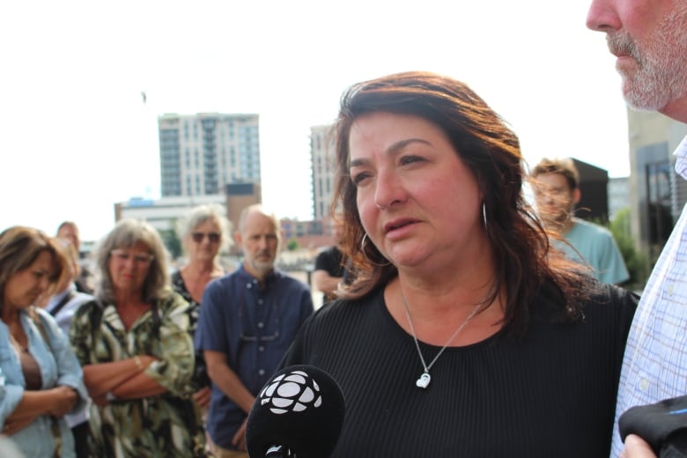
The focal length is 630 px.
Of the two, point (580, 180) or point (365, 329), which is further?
point (580, 180)

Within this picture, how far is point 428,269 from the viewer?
182cm

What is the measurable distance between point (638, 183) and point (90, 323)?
14509mm

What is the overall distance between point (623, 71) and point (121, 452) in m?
3.49

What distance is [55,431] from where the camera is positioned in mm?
3475

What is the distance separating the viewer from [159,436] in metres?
3.88

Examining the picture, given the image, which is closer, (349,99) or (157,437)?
(349,99)

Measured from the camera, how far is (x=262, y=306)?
4.35 metres

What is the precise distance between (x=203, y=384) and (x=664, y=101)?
12.0 feet

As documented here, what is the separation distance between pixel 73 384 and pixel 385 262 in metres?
2.35

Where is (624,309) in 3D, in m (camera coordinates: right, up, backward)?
(0.81, -0.23, -1.80)

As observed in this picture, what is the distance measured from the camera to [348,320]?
6.61 feet

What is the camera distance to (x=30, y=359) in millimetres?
3449

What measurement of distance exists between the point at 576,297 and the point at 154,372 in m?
2.79

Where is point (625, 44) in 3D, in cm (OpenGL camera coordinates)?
(68, 44, -152)

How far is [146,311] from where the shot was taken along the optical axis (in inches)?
162

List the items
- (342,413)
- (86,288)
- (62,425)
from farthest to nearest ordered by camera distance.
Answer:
(86,288) > (62,425) > (342,413)

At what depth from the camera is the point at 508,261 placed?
1949 millimetres

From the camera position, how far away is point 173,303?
4.23 metres

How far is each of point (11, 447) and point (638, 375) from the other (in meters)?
3.04

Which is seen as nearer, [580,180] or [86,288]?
[86,288]

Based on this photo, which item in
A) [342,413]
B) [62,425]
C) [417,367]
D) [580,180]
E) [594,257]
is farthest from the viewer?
[580,180]

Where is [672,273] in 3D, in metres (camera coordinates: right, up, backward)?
(0.77, -0.10, -1.48)
